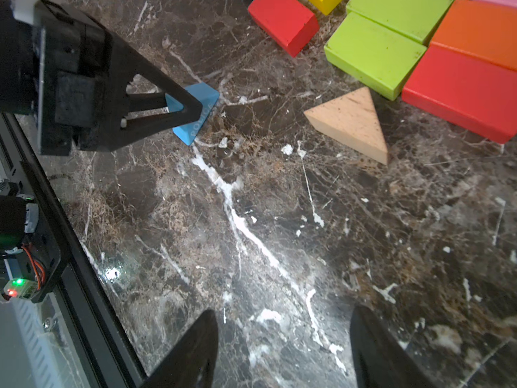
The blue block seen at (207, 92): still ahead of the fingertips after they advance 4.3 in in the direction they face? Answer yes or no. Yes
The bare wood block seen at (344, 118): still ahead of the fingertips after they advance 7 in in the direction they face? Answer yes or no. No
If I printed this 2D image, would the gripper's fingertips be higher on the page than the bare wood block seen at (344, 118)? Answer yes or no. No
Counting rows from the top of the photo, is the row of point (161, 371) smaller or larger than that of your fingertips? Larger
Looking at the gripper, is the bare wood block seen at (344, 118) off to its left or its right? right
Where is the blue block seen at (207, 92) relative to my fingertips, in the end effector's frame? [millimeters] 76 left, 61 up, 174 forward
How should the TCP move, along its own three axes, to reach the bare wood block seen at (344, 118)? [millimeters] 33 right, 58 up, 80 forward
